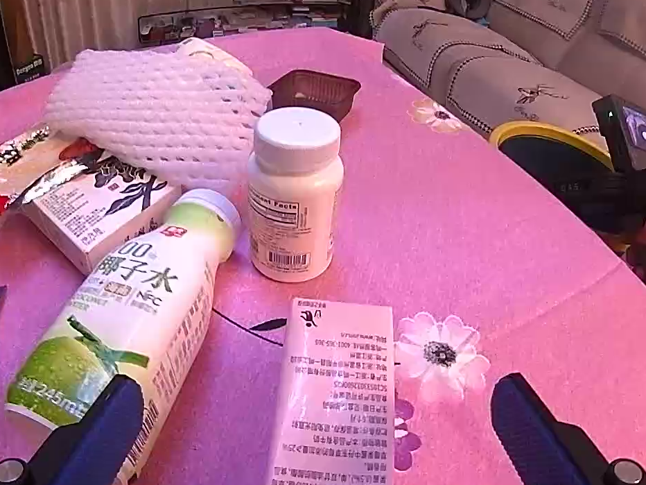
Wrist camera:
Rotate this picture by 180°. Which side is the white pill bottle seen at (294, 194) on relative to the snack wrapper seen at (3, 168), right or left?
Left.
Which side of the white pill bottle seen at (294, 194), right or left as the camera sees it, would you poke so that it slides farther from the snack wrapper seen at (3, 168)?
Left.
